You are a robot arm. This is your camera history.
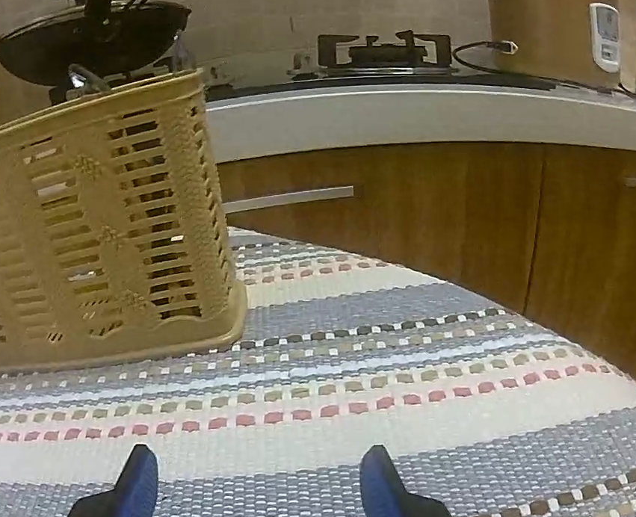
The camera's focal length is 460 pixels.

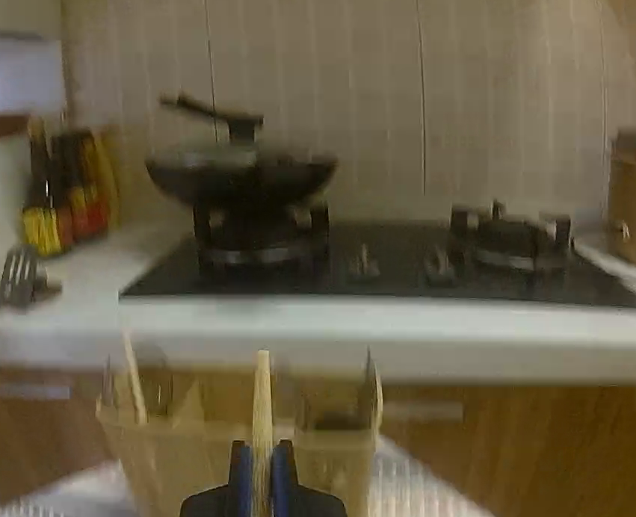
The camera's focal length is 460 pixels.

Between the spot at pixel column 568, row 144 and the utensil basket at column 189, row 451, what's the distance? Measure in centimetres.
101.6 cm

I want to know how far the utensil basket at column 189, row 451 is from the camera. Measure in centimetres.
24.8 cm

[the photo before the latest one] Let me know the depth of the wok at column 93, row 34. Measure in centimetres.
48.6 cm

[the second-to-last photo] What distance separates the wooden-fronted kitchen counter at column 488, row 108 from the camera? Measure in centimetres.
41.5 cm

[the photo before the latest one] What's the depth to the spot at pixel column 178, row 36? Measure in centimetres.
61.4 cm

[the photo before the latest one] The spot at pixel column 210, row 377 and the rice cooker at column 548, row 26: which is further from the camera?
the rice cooker at column 548, row 26

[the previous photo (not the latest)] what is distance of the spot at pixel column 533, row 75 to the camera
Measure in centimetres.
70.5 cm

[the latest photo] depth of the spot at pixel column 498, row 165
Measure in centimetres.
95.4 cm

